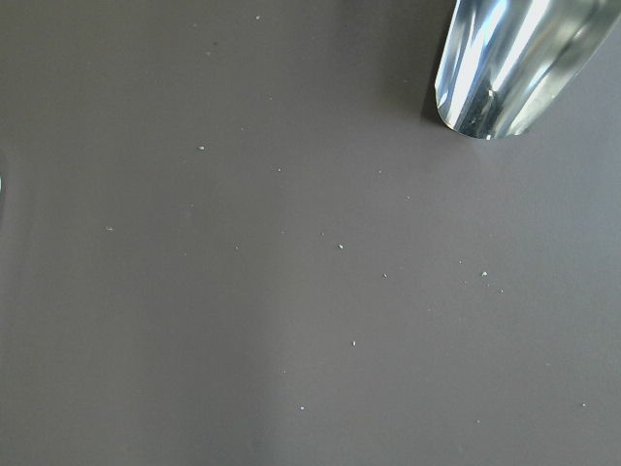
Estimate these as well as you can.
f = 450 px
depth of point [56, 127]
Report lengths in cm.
31.1
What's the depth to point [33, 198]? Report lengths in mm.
314
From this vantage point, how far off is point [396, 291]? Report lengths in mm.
320
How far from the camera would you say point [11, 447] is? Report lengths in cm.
32.5
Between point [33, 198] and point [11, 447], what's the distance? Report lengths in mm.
183
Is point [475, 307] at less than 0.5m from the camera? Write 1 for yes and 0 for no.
1
